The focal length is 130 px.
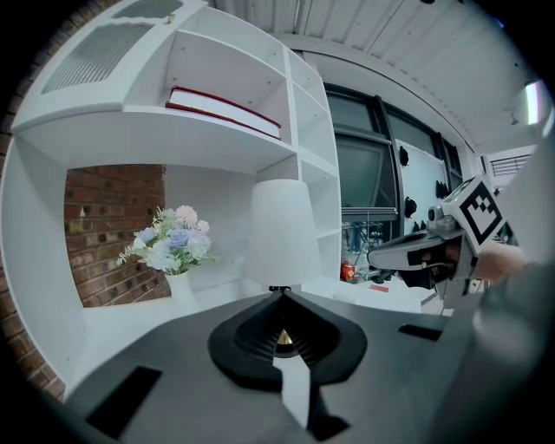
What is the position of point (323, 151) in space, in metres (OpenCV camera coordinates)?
(0.206, -0.338, 0.548)

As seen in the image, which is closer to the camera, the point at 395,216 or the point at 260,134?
the point at 260,134

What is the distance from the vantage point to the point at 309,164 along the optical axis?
1.272ft

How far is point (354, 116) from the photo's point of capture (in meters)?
1.163

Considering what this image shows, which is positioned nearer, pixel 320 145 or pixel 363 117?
pixel 320 145

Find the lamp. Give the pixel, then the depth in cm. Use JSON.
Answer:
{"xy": [282, 235], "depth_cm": 19.9}

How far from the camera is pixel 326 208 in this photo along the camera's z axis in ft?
1.883

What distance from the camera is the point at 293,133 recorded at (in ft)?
1.107

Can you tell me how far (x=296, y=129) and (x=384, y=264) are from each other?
0.405 metres

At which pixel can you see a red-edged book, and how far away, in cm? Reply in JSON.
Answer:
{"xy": [226, 108], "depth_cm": 20.5}

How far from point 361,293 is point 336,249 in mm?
215

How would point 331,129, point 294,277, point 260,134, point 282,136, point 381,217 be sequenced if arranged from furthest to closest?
point 381,217
point 331,129
point 282,136
point 260,134
point 294,277

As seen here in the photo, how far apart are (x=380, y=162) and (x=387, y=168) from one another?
10.8 centimetres

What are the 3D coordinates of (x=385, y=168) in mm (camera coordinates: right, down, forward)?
(1235, -640, 1204)

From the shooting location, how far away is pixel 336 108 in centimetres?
112.5

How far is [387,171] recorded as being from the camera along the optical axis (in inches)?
46.92

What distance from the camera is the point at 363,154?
1.185 meters

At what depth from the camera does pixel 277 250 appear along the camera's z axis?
19.7cm

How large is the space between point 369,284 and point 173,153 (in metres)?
1.572
